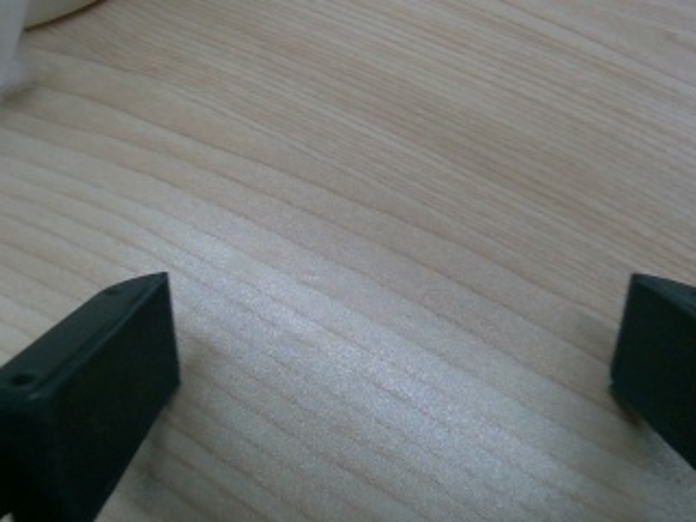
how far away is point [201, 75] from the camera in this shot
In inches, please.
5.5 in
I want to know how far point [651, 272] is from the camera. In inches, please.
4.3 in
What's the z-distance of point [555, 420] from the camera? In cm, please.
9.6 cm
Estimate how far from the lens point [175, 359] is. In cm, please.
9.3 cm
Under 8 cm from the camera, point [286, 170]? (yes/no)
no
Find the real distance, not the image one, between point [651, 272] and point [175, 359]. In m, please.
0.108 m
